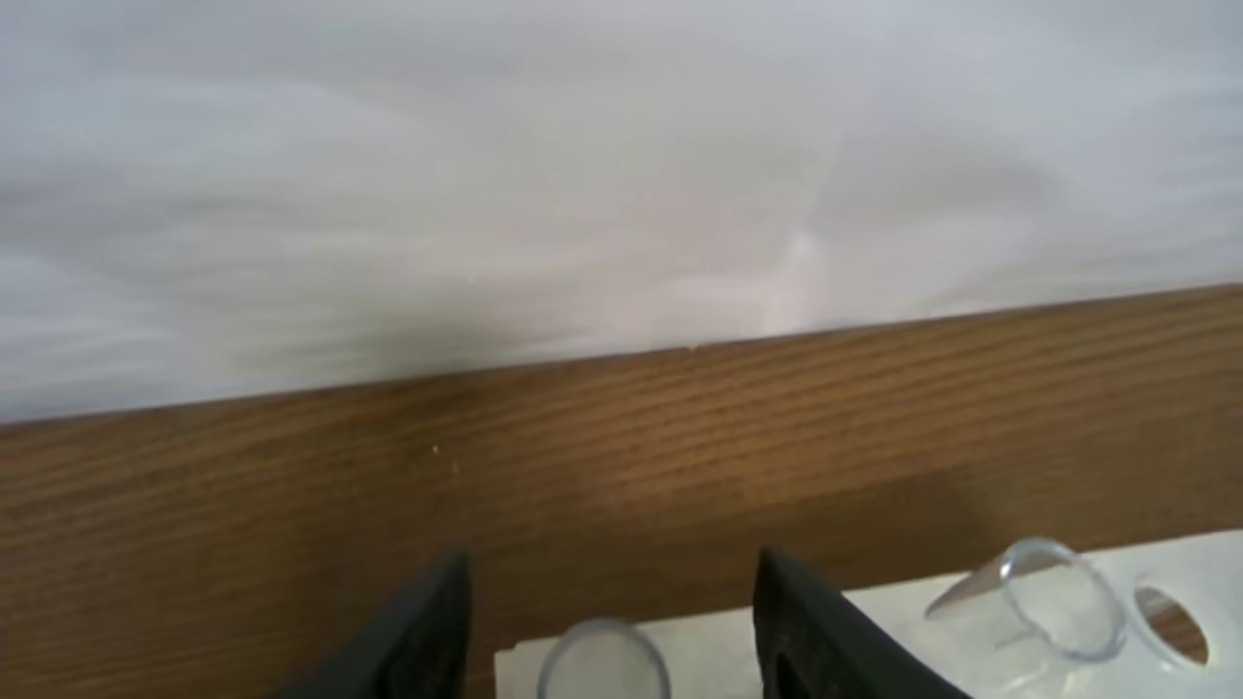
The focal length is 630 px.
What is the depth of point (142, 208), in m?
0.196
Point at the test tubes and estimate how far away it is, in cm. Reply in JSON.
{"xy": [604, 666], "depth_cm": 19.8}
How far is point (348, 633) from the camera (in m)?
0.204
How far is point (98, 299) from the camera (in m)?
0.219
